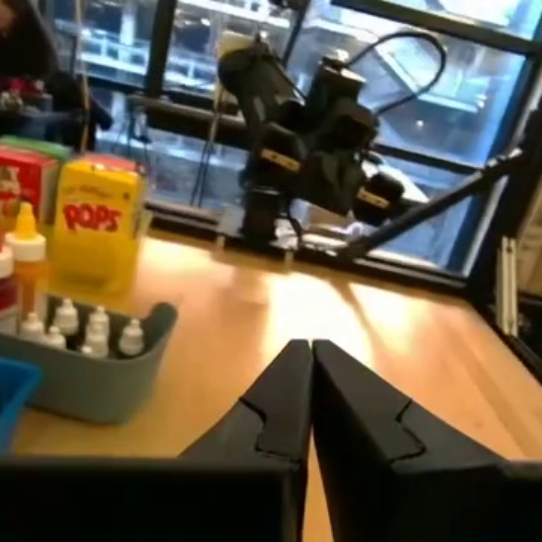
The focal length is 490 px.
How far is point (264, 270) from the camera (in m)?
0.69
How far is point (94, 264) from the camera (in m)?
0.50
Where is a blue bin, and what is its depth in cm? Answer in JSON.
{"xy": [11, 375], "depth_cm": 28.0}
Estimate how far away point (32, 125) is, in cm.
207.5
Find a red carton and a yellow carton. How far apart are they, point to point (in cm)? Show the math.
Red carton: pixel (11, 173), depth ≈ 46.3 cm
Yellow carton: pixel (98, 225), depth ≈ 49.3 cm
Gap in the image plane ≈ 8.7 cm
Depth gap = 49.3 - 46.3 = 3.0 cm
Total distance = √(gap in the image plane² + depth gap²) = √(8.7² + 3.0²) = 9.2 cm
